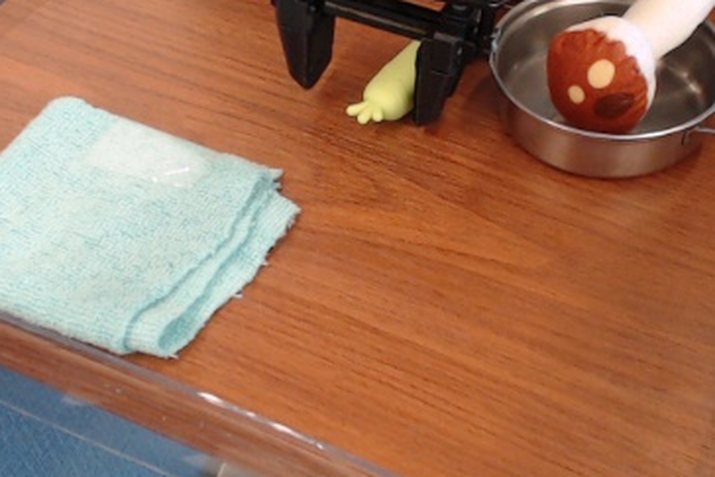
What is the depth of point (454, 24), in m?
0.469
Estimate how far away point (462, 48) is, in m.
0.469
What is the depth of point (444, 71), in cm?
47.5
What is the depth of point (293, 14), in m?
0.486
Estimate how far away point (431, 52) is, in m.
0.471
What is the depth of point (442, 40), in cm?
46.6
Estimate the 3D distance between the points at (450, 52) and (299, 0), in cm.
6.5
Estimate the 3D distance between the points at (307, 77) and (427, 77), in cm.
5.9
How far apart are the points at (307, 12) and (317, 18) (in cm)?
1.4
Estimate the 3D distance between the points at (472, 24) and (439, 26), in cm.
1.3
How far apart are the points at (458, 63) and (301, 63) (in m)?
0.072
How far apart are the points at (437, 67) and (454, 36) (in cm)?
1.7
